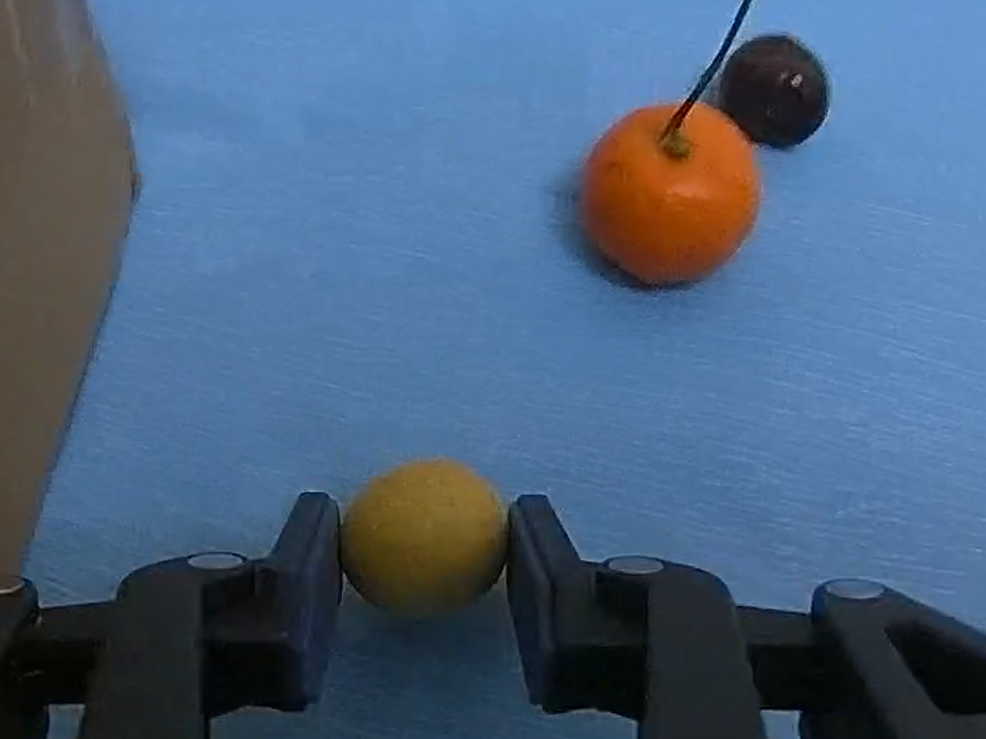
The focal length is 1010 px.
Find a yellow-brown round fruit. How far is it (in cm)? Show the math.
Pixel: (429, 522)
Endpoints: (423, 460), (423, 616)
Size in the image = 616 - 460 = 156 px
True size ~ 2.2 cm
Depth = focal length * true size / size in the image = 1010 * 2.2 / 156 = 14.2 cm
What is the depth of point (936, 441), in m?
0.188
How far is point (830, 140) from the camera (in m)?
0.242
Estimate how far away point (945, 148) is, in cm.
24.1
